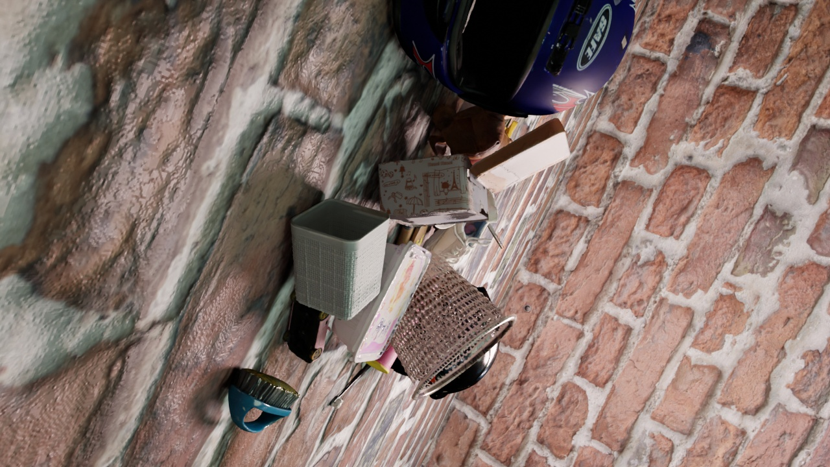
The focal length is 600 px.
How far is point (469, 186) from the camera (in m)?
0.80
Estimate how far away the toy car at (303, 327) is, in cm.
78.1
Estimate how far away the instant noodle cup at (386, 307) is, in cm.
81.7
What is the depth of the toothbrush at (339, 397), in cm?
119.7
